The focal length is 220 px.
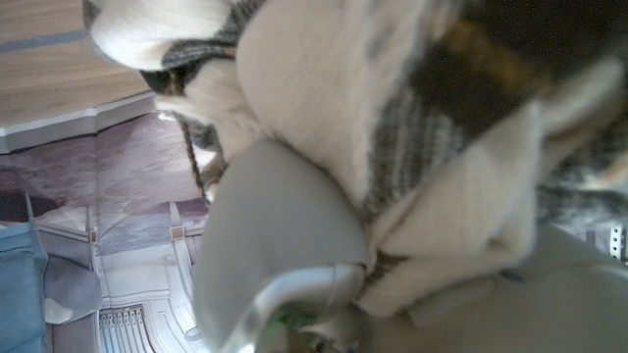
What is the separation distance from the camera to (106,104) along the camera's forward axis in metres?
0.456

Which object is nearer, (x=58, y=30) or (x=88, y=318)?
(x=58, y=30)

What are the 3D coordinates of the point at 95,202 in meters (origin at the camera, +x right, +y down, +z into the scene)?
(-0.458, 0.029, 0.454)

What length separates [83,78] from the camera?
0.364m

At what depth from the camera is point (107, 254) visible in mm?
447

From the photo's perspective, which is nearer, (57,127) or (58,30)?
(58,30)

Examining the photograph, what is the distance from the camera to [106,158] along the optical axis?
451 millimetres

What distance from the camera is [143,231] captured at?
44.0cm

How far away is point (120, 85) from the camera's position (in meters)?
0.406

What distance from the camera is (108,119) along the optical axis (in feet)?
1.497

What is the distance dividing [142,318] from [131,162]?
0.975 ft

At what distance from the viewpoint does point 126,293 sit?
44.9 centimetres

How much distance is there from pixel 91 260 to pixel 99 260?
0.061 ft

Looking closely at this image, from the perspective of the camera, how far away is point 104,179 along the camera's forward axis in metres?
0.449

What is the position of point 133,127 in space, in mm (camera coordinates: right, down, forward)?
(-363, -110, 436)

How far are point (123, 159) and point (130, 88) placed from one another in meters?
0.129

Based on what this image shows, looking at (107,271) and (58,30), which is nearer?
(58,30)

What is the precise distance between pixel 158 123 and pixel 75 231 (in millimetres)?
283

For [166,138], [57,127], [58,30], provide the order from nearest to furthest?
[58,30] → [166,138] → [57,127]

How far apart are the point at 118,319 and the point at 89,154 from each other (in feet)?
1.070

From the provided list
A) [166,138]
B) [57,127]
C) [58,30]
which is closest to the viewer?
[58,30]

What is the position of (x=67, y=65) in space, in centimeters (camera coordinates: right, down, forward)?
(-36.4, -16.5, 32.0)

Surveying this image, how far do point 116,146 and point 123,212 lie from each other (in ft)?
0.408
